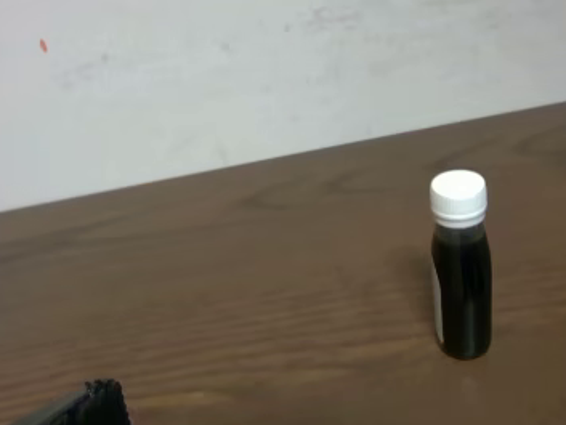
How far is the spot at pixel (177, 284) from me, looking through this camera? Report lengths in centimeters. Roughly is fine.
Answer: 45 centimeters
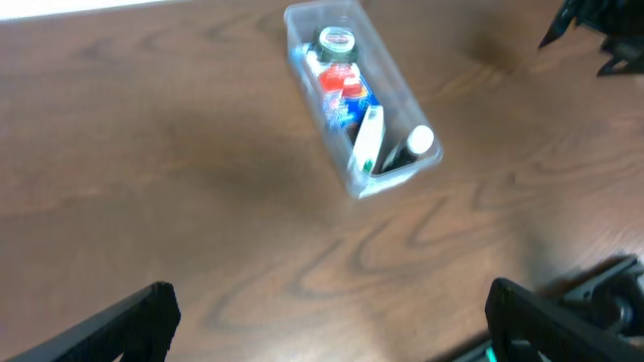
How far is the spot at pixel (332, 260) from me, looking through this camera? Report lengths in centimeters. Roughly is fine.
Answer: 47 centimeters
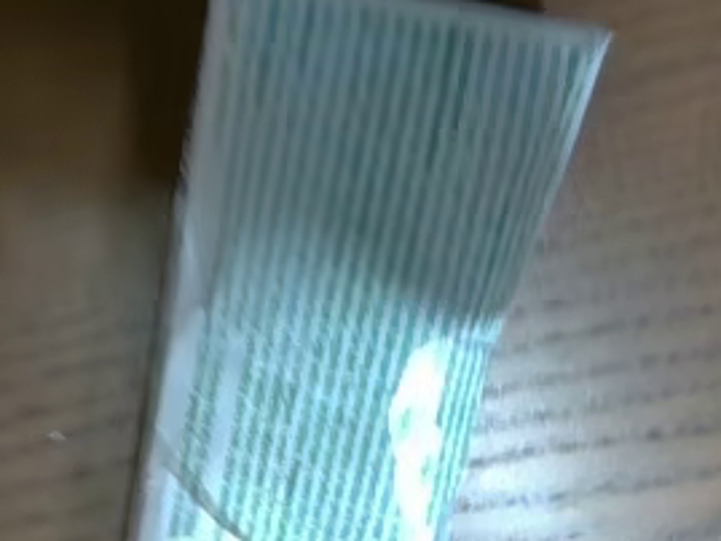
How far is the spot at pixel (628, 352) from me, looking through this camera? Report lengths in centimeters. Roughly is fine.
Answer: 16 centimeters
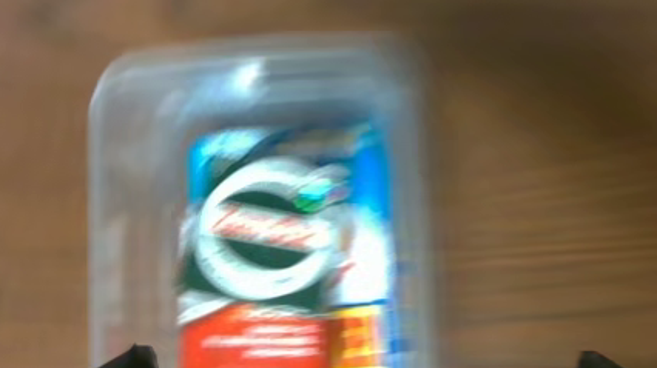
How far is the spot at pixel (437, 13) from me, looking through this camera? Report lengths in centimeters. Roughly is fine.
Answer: 30 centimeters
